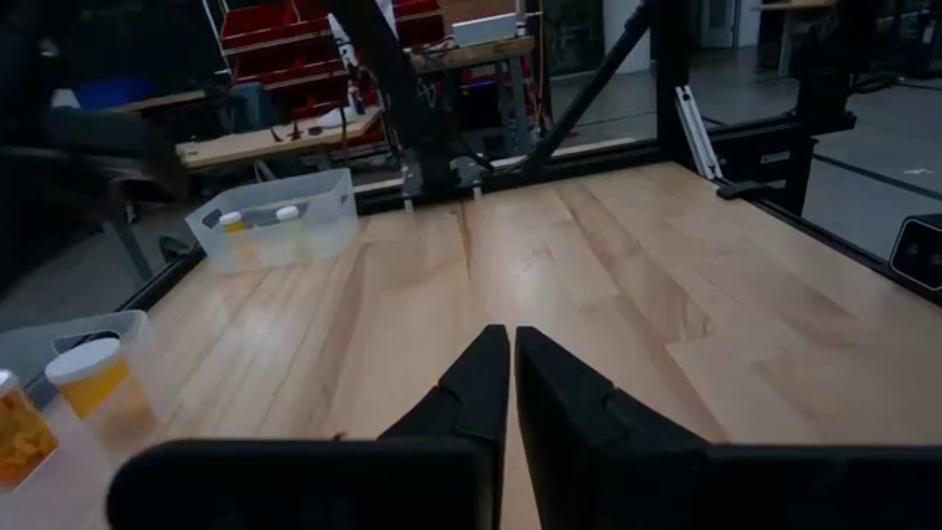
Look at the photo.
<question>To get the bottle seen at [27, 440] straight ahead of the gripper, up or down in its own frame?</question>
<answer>Down</answer>
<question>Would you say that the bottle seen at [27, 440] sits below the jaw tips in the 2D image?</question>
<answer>Yes</answer>
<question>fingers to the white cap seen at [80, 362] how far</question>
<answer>About 352 mm</answer>
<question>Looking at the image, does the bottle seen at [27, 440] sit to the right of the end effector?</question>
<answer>No</answer>
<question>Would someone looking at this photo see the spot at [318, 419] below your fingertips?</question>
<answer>Yes</answer>
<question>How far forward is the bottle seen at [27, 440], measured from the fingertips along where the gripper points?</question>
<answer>About 178 mm</answer>
